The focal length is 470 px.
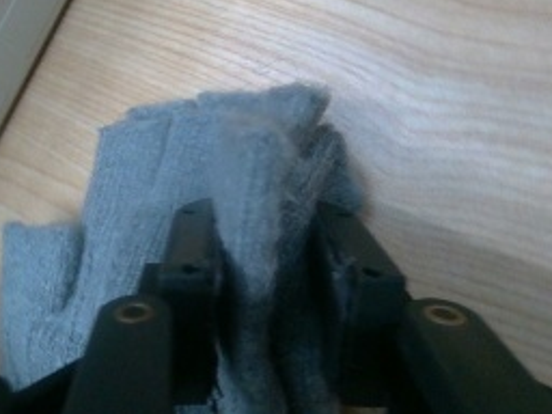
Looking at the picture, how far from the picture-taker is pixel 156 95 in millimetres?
144

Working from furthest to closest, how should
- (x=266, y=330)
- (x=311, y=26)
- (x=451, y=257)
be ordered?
(x=311, y=26) → (x=451, y=257) → (x=266, y=330)

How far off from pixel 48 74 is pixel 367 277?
0.145 metres

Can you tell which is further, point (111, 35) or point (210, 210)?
point (111, 35)

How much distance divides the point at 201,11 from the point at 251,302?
0.103 metres

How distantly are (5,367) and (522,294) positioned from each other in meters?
0.135

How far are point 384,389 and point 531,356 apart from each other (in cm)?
3.7

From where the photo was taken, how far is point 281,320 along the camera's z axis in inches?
3.54

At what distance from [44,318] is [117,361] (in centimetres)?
7.5

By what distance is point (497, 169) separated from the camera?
0.353 ft

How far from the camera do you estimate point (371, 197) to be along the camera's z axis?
11.3 centimetres

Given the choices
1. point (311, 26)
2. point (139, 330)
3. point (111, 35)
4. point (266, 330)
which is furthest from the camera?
point (111, 35)

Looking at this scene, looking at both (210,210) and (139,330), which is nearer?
(139,330)

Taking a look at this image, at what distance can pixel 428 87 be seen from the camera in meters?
0.117

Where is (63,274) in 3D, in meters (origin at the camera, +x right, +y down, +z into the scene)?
(-0.057, 0.018, 0.118)

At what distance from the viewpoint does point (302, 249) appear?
0.308 feet

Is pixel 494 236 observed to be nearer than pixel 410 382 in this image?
No

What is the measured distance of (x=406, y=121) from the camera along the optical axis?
0.117 m

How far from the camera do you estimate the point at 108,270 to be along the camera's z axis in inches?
4.26

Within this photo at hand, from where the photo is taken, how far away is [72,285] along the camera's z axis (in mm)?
121

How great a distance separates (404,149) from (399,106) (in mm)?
11

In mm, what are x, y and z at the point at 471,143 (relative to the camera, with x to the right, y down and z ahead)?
(43, -14, 111)

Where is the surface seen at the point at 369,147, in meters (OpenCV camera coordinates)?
(0.022, -0.014, 0.115)
